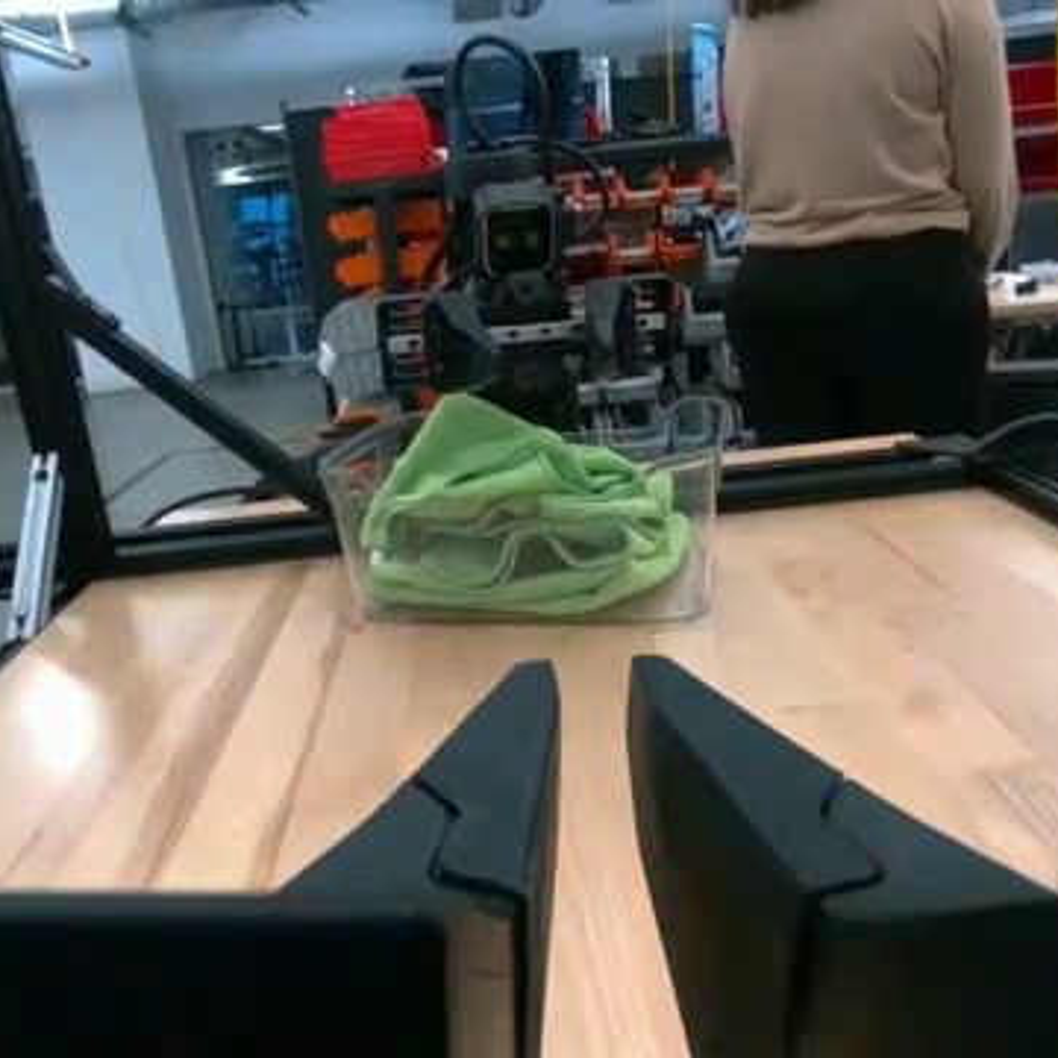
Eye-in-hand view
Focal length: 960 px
Q: If you measured the green towel with a tape, what would you get along its longest side in centimeters? Spell it out.
A: Eighteen centimetres
Q: Does the green towel surpass 7 centimetres in width? Answer yes or no.
A: Yes
